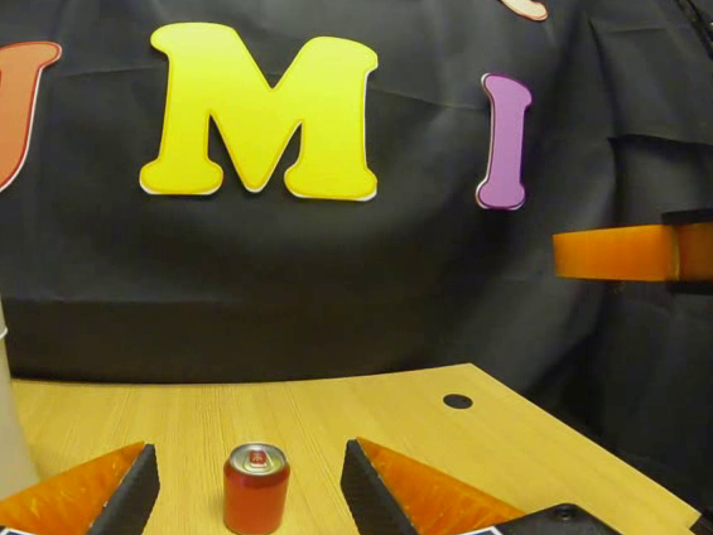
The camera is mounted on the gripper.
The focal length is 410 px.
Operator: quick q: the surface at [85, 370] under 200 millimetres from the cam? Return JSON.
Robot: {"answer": false}
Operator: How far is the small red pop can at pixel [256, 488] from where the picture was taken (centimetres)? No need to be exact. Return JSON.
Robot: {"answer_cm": 29}
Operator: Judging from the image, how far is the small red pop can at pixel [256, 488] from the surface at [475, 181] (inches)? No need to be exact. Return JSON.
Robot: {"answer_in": 24}
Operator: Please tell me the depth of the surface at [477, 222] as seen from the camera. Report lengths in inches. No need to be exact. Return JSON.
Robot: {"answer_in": 27}
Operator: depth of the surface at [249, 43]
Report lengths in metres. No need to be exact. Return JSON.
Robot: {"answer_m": 0.49}
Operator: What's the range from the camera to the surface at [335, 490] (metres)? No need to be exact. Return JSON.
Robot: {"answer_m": 0.40}
